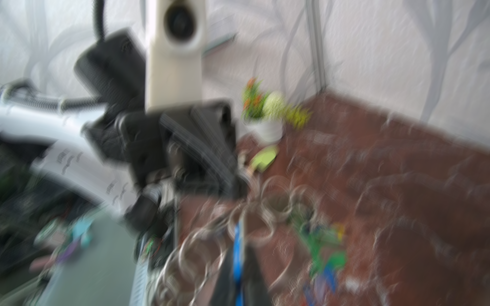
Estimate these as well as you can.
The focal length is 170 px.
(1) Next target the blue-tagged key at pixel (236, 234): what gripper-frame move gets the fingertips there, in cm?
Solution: 0.0 right, then 1.7 up, then 0.4 back
